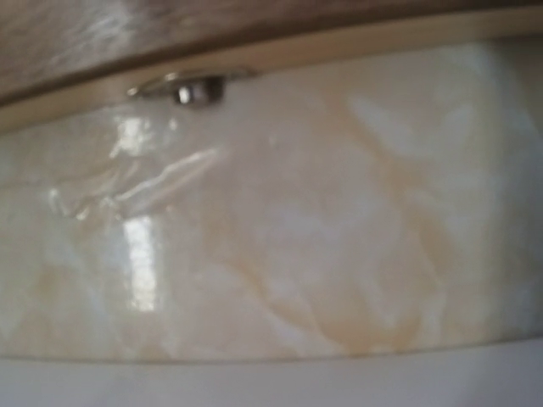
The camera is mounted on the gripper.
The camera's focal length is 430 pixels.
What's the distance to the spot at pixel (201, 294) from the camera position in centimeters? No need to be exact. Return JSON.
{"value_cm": 10}

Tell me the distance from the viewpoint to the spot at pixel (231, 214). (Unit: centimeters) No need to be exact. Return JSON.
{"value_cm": 10}

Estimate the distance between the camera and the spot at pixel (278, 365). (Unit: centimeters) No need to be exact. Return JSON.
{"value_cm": 10}

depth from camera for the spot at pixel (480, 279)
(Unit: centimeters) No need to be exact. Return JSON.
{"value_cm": 9}

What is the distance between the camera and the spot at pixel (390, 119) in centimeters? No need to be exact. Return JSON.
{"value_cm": 9}

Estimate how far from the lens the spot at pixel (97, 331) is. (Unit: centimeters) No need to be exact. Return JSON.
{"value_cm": 10}

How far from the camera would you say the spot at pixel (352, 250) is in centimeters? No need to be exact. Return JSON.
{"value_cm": 9}

